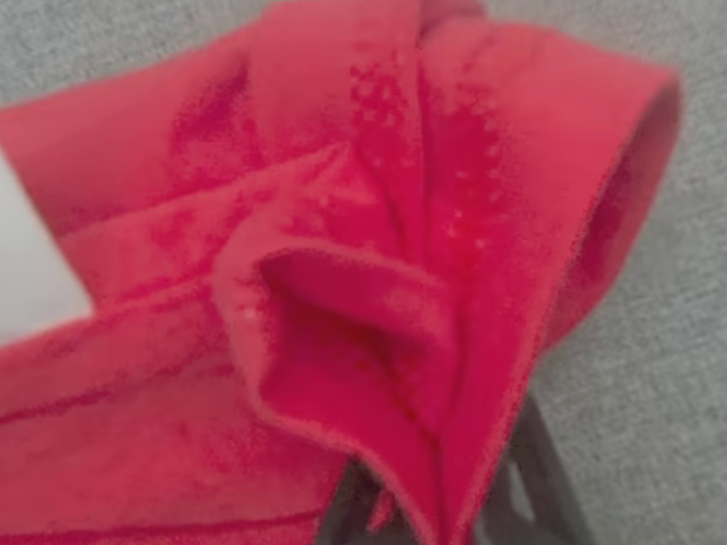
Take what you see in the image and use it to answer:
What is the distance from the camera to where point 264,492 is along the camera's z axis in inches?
4.70

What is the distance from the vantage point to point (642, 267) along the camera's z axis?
4.62 inches

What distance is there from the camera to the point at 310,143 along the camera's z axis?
0.119 metres

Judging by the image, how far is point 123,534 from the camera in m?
0.125

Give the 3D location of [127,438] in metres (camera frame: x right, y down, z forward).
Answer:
(-0.031, 0.022, 0.124)

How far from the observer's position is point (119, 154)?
13.1 centimetres

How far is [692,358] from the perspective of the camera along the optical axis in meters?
0.112

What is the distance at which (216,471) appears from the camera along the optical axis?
0.395 ft

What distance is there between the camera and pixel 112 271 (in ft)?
0.417

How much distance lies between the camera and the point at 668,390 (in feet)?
0.366

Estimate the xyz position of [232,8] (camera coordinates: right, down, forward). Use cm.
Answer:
(-2.0, -4.1, 14.7)
